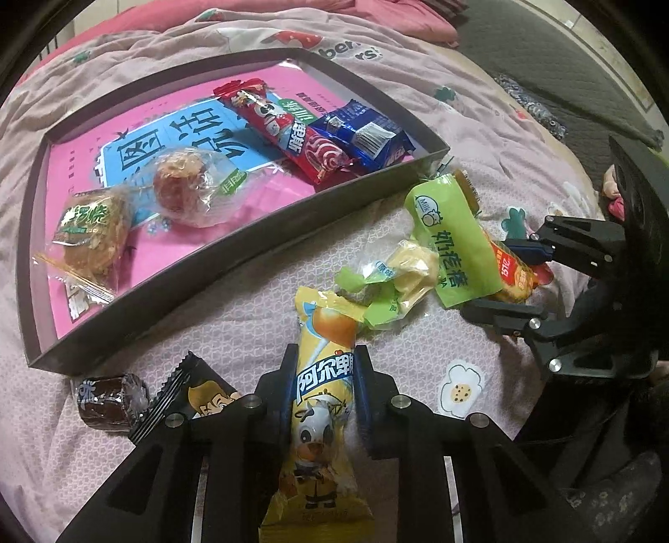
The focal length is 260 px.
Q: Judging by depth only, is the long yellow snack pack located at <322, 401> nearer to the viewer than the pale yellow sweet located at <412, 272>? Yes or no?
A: yes
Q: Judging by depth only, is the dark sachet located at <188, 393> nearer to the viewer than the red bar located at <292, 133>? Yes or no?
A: yes
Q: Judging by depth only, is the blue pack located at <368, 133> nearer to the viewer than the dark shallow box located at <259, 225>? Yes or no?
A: no
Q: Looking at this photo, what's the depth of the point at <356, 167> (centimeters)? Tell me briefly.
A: The distance between the lens and the point at <356, 167> is 16.3 centimeters.
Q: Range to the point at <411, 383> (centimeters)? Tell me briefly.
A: Relative to the camera, the point at <411, 383> sits at a depth of 12.2 centimeters.
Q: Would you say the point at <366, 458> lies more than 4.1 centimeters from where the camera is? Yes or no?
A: yes
